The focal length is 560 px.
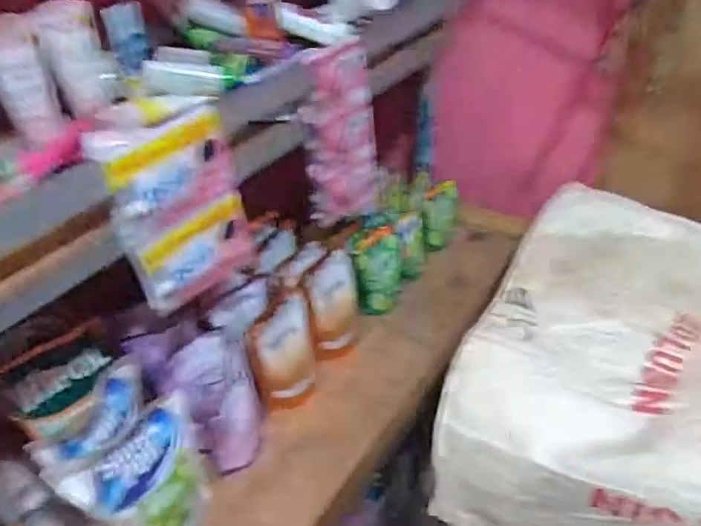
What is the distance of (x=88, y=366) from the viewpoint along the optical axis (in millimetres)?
726

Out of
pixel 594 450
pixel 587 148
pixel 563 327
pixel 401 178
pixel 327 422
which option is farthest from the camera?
pixel 401 178

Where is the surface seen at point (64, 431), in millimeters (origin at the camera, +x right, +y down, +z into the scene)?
(-333, 196, 651)

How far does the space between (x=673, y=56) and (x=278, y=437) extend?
2.921 feet

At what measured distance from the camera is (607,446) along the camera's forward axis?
0.642 m

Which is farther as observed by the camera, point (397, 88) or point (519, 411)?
point (397, 88)

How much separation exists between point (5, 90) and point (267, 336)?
423mm

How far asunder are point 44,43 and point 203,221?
0.268m

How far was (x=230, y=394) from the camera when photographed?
73.5cm

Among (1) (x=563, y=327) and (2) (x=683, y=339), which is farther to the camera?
(1) (x=563, y=327)

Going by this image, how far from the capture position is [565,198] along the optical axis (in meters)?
0.895

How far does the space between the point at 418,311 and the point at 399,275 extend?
0.302ft

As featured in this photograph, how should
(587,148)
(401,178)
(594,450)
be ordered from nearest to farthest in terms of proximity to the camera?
(594,450) → (587,148) → (401,178)

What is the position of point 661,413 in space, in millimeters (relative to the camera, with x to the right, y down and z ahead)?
(352, 170, 634)

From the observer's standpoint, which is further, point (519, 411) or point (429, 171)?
point (429, 171)

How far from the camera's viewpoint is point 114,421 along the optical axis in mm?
686

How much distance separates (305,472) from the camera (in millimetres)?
834

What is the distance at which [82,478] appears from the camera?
59.9 centimetres

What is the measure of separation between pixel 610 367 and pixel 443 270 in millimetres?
397

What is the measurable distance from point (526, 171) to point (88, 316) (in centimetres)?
80.6

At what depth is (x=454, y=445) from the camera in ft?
2.249

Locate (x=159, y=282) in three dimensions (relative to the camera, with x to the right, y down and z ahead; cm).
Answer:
(-20.2, 2.1, 59.3)

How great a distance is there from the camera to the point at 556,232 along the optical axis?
839 millimetres
